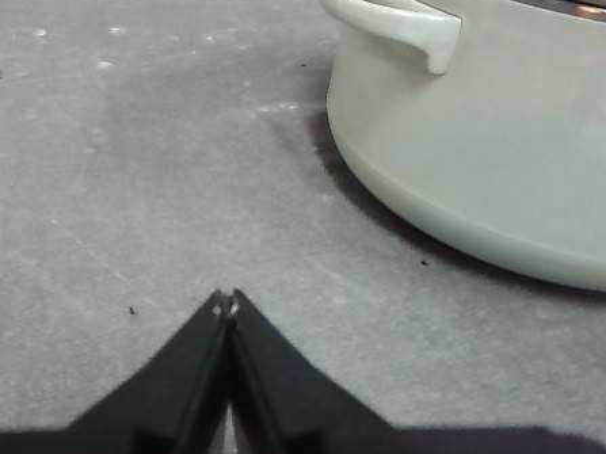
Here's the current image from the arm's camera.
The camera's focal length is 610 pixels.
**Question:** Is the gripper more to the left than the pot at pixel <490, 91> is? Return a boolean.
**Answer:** true

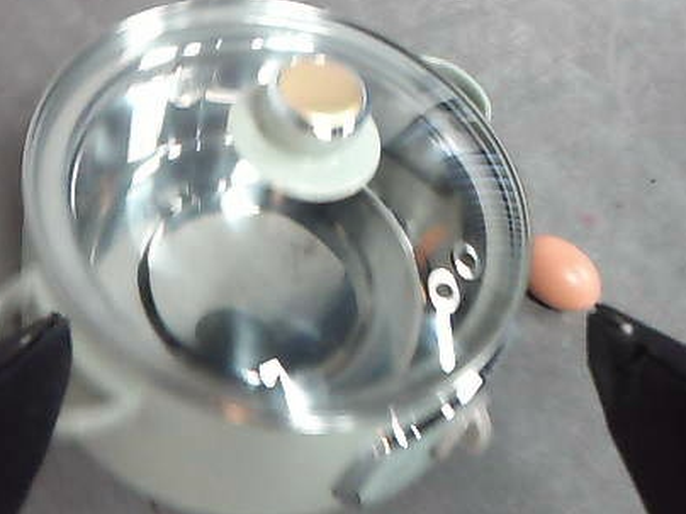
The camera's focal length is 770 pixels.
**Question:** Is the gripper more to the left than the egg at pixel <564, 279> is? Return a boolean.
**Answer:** true

